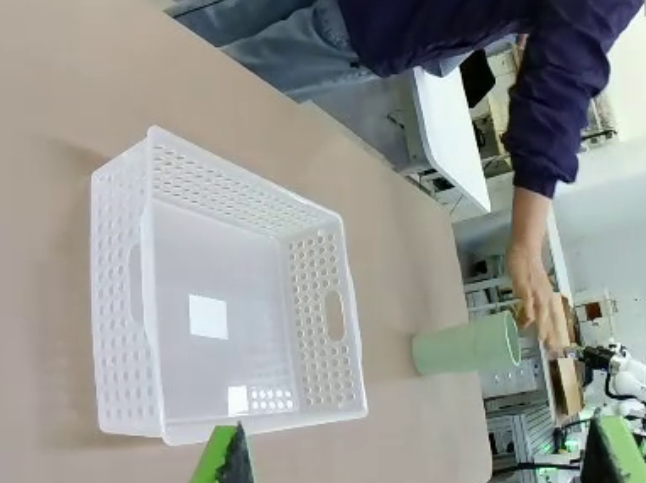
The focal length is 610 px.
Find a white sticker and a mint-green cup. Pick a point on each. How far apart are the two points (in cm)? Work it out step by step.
White sticker: at (207, 311), depth ~ 51.6 cm
Mint-green cup: at (484, 345), depth ~ 89.2 cm
Gap in the image plane ~ 30.5 cm
Depth gap = 89.2 - 51.6 = 37.6 cm
Straight-line distance = sqrt(gap in the image plane**2 + depth gap**2) = sqrt(30.5**2 + 37.6**2) = 48.4 cm
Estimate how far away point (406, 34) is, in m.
1.10
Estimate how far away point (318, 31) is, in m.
1.17
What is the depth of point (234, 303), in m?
0.56
